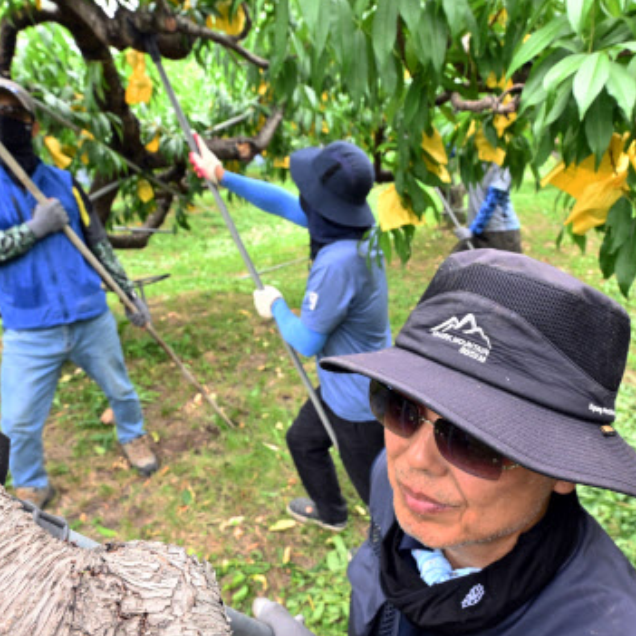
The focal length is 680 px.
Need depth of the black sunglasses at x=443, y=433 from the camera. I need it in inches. Maybe 22.9 in.
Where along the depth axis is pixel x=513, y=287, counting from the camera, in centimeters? Its depth is about 58.2 cm.
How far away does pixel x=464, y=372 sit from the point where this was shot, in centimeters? 57.3 cm.
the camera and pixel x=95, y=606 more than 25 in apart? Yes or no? no
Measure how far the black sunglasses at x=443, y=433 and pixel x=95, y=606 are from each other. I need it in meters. The distance is about 0.323 m.
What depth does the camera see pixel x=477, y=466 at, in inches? Depth: 22.7 in.
